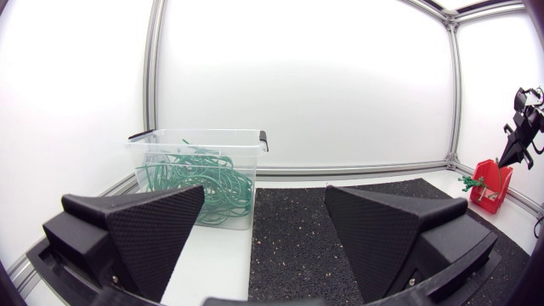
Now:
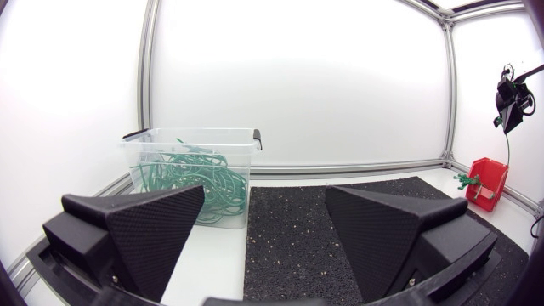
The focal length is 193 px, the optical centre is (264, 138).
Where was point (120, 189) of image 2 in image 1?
[125, 190]
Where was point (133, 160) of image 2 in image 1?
[139, 160]
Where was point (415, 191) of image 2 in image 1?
[419, 193]
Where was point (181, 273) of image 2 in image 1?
[186, 274]
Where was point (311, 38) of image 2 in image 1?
[316, 39]
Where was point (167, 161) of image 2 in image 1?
[173, 161]
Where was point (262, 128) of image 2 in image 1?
[268, 130]
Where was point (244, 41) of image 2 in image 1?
[249, 42]
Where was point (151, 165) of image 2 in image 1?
[157, 166]
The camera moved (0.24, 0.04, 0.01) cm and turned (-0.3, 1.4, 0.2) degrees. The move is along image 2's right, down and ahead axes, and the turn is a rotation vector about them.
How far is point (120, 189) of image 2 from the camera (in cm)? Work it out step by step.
Same point in image 1: (125, 190)
Lens distortion: too large to triangulate
Depth ≈ 39.1 cm
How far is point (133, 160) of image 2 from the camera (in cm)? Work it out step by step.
Same point in image 1: (139, 160)
Lens distortion: too large to triangulate
Depth ≈ 30.6 cm
